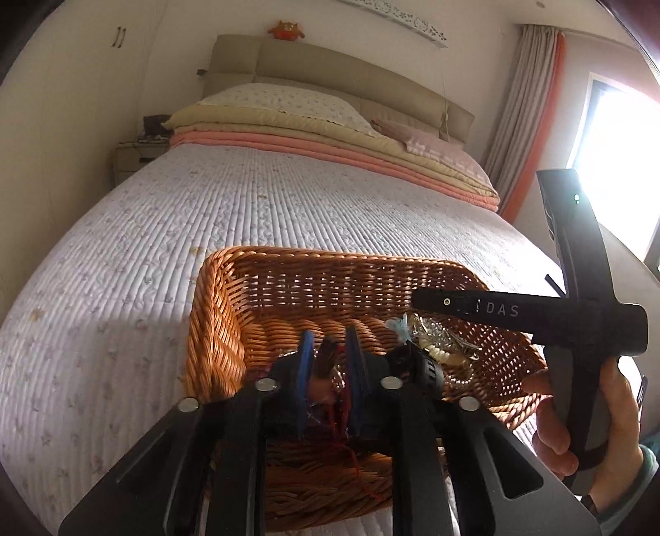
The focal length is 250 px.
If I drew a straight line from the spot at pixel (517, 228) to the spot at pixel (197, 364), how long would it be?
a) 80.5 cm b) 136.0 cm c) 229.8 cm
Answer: c)
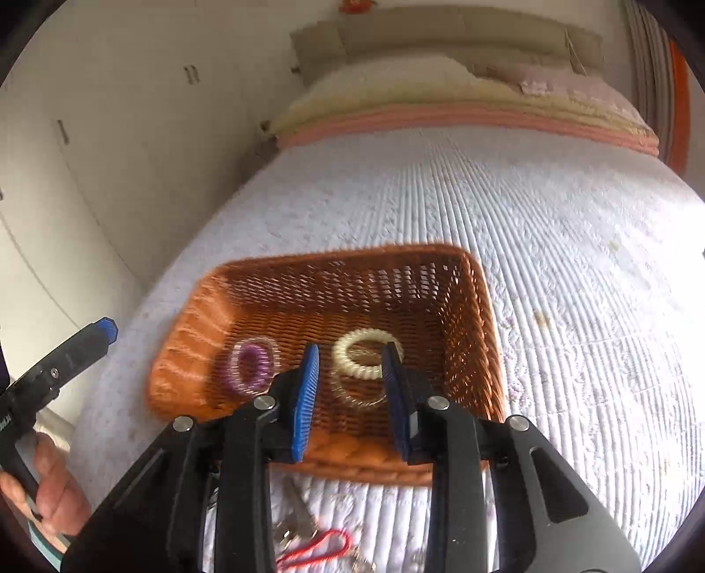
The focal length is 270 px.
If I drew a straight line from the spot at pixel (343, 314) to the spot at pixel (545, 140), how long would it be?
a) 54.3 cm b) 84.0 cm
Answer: b)
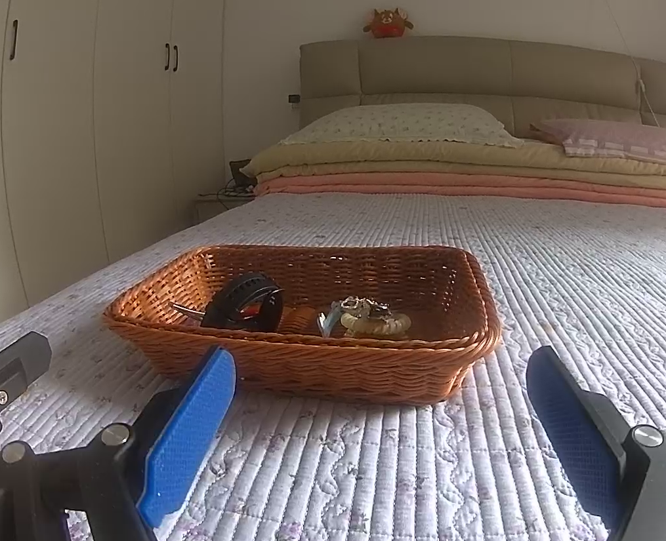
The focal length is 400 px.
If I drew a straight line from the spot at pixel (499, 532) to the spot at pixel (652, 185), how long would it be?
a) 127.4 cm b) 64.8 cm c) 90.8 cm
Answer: a)
